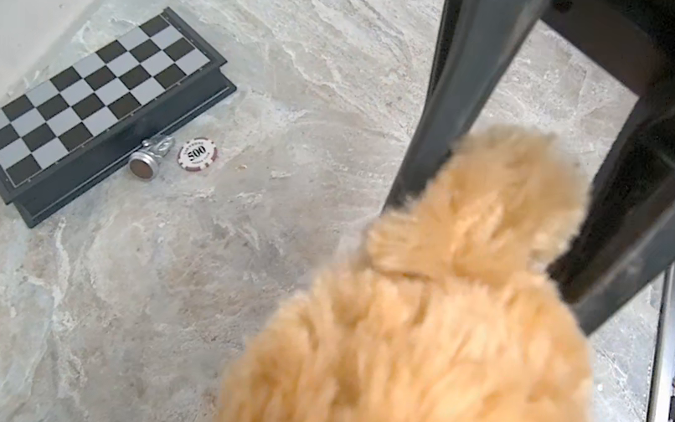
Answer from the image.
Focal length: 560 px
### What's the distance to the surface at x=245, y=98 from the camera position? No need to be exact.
64cm

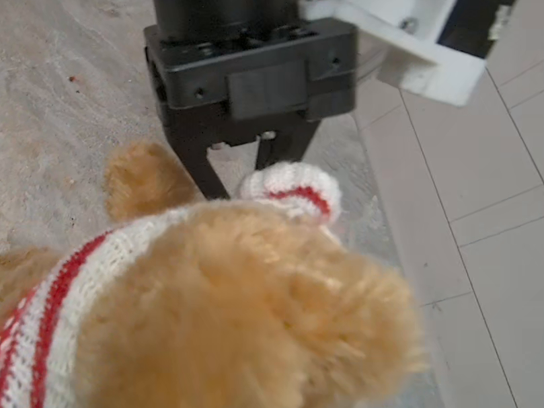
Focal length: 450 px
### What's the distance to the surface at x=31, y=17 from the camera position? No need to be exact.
43cm

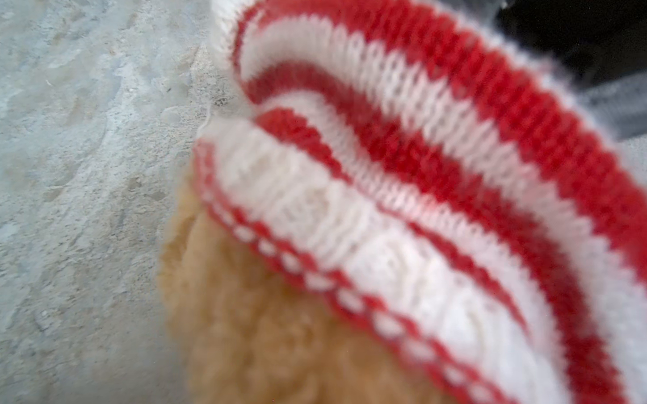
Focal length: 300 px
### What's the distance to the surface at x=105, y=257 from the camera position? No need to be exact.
14cm

